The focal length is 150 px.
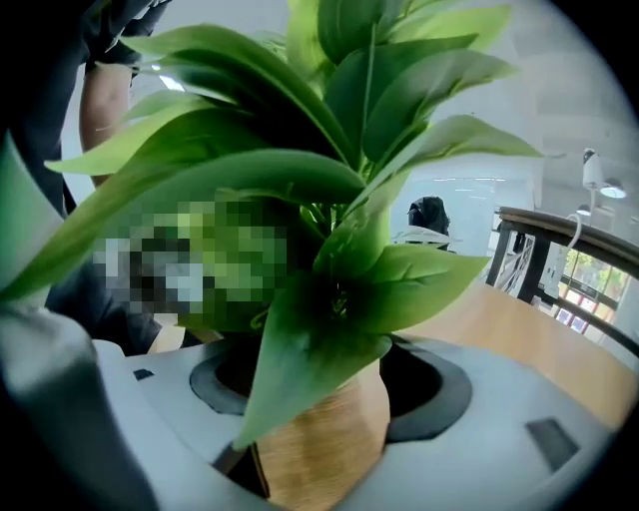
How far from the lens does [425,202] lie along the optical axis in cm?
142.9

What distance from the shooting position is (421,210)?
4.825ft
